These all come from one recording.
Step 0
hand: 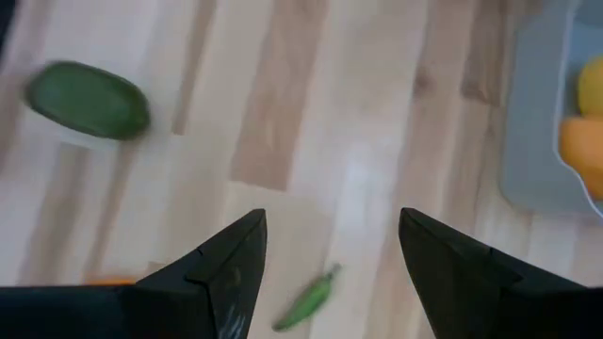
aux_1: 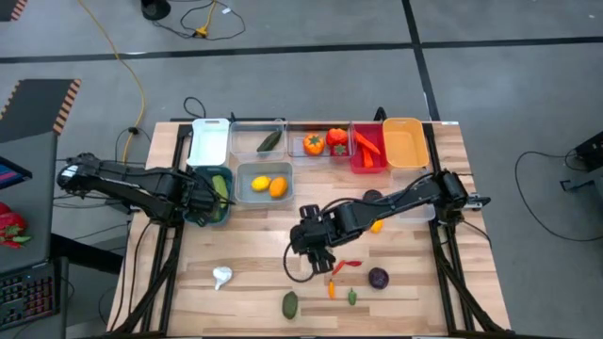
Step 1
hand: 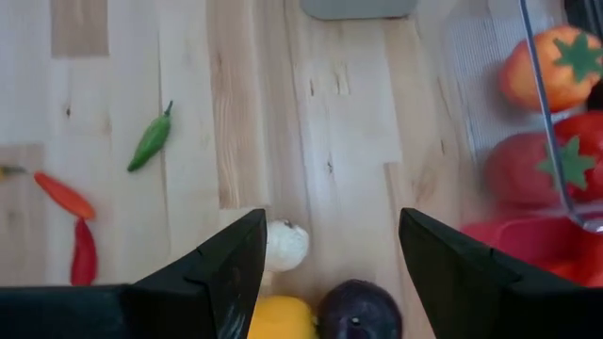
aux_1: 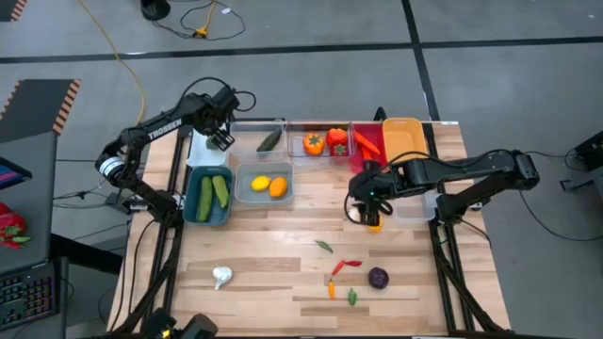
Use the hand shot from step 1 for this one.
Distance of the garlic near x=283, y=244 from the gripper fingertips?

approximately 13.3 centimeters

